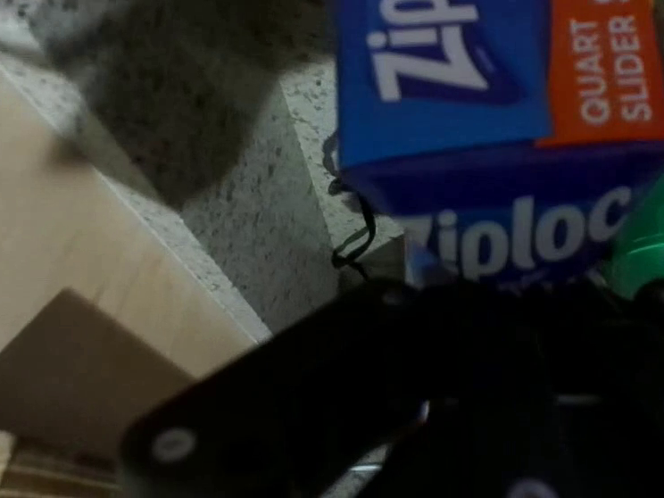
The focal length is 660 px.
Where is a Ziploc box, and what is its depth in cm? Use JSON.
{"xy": [511, 135], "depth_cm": 9.3}
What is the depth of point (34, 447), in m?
0.183
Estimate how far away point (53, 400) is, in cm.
21.8
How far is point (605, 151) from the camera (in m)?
0.092
